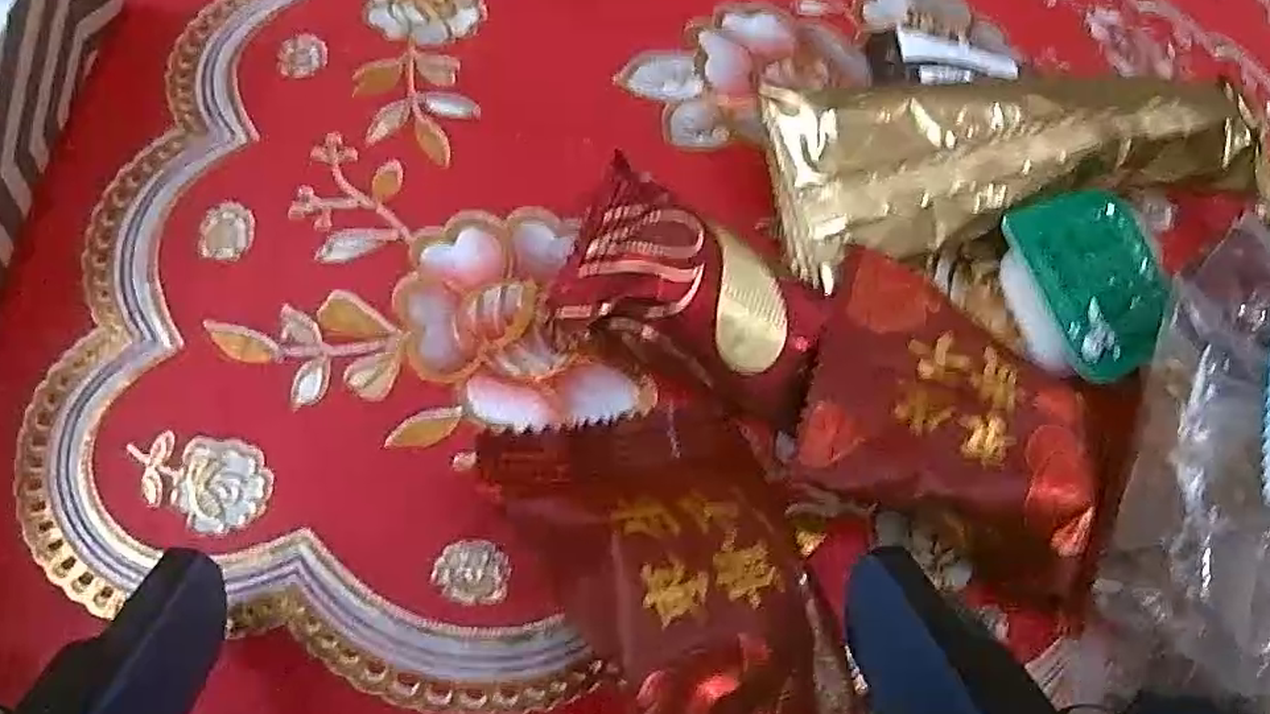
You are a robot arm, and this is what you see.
If the photo were cut along a vertical line running between the gold packet located at (907, 170) and the dark red snack packet located at (658, 284), which piece would hold the dark red snack packet located at (658, 284), the left or right one?
[A] right [B] left
[B] left

If a robot wrongly reported which side of the dark red snack packet located at (658, 284) the gold packet located at (907, 170) is on, what did it report, right or left?
[A] right [B] left
[B] left

